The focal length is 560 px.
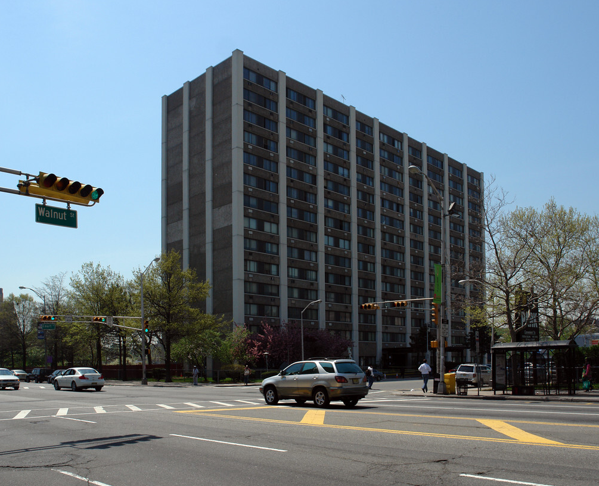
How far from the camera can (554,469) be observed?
826 centimetres

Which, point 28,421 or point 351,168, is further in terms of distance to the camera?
point 351,168

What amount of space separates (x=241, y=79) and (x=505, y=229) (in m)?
37.4

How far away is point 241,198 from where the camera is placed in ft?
204

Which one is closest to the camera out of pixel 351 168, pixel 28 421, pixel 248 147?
pixel 28 421

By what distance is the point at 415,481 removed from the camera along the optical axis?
25.2ft

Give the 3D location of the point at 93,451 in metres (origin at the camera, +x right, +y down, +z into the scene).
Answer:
(-4.04, 4.09, 10.96)

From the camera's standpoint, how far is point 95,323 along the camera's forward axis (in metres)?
63.0

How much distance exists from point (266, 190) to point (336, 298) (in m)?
17.7

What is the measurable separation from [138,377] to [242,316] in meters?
15.0

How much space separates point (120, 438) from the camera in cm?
1293

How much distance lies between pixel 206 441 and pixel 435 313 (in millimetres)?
19411

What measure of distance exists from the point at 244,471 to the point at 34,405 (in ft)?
64.5

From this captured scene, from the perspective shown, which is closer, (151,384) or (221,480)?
(221,480)

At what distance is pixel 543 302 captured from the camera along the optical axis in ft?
126

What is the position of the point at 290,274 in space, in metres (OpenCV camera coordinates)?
(-1.08, 3.84, 67.36)

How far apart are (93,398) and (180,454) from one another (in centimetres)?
2089

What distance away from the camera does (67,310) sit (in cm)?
7465

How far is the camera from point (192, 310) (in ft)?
185

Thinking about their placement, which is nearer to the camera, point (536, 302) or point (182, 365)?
point (536, 302)

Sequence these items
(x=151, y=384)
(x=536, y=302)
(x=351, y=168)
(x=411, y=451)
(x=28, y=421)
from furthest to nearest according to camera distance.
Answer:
(x=351, y=168) → (x=151, y=384) → (x=536, y=302) → (x=28, y=421) → (x=411, y=451)

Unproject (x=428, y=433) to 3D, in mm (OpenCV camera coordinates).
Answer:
(2881, 4276, 12428)

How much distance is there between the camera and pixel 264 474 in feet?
27.3
